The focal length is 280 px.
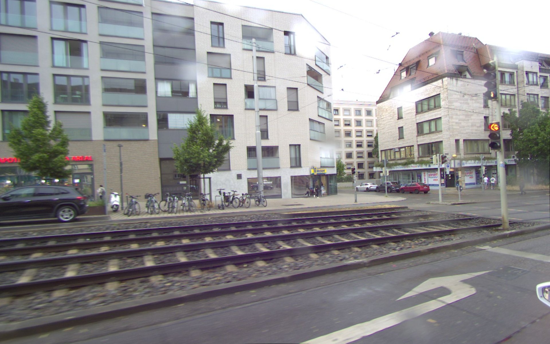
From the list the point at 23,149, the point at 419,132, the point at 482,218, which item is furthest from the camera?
the point at 419,132

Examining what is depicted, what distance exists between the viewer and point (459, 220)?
11402 millimetres

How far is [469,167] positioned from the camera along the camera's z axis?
39332mm

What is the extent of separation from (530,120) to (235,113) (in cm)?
3647

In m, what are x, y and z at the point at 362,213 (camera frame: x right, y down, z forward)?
(4.11, 1.85, 13.55)

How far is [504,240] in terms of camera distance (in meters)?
6.78

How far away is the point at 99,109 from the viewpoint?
23737mm

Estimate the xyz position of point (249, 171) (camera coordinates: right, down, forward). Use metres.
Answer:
(-2.68, -0.22, 27.90)

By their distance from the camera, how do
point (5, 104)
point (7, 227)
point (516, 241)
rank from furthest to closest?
point (5, 104)
point (7, 227)
point (516, 241)

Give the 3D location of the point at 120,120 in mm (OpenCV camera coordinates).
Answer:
(-14453, -4782, 26085)

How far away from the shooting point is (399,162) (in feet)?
149

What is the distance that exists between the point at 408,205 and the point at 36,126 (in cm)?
2187

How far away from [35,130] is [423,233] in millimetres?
19583

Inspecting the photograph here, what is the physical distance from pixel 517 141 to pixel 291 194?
30.1m

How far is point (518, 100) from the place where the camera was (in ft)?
122

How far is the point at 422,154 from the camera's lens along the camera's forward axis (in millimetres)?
41893

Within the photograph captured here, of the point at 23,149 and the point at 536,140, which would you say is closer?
the point at 23,149

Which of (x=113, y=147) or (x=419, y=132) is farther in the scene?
(x=419, y=132)

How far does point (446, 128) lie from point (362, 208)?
30812mm

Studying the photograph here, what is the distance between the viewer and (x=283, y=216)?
1147 centimetres

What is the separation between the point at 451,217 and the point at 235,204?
1231 cm

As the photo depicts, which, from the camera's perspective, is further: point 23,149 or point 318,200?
point 318,200

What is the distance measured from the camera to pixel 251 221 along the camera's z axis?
10.9 meters
